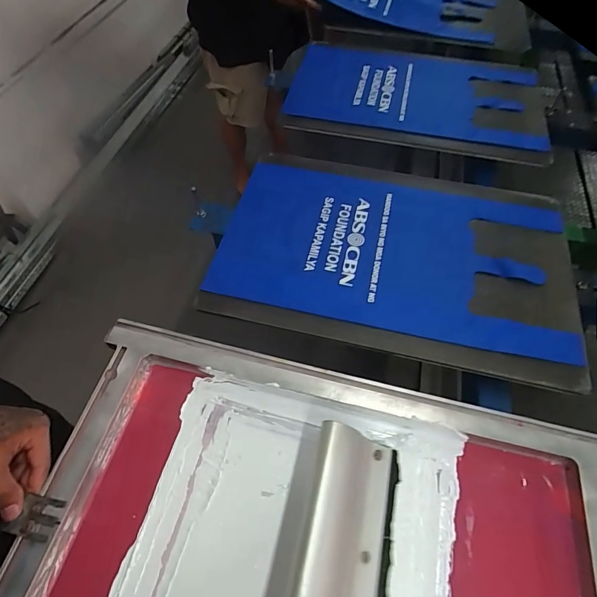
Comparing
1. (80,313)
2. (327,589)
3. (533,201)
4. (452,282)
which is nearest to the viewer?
(327,589)

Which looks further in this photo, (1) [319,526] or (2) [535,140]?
(2) [535,140]

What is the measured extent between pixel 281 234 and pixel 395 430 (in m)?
0.398

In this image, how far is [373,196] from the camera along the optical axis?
75.0 centimetres

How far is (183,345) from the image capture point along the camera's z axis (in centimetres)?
52.3

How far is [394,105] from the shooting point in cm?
101.1

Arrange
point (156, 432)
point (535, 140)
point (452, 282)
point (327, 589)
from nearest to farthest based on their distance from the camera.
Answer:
point (327, 589)
point (452, 282)
point (535, 140)
point (156, 432)

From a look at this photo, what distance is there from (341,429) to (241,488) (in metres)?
0.145

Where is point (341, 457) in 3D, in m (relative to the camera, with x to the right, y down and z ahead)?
(0.047, 0.174, 0.417)

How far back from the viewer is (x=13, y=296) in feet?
4.899

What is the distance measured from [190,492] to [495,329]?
1.604 feet

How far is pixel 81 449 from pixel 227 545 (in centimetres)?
20.2

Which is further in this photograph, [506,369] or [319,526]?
[506,369]

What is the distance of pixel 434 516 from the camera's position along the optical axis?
1.458 feet

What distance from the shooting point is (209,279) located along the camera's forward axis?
2.202 ft

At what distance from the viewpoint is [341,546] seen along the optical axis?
38.6 centimetres

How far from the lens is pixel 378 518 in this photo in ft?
1.389

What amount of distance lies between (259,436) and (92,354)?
137.8 centimetres

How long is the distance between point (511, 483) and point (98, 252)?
1732 mm

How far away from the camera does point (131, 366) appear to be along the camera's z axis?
1.626ft

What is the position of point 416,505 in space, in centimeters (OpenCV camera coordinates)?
(13.8, 24.2, 44.5)

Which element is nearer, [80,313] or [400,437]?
[400,437]

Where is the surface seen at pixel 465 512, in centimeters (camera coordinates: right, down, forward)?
(19.8, 25.3, 45.0)
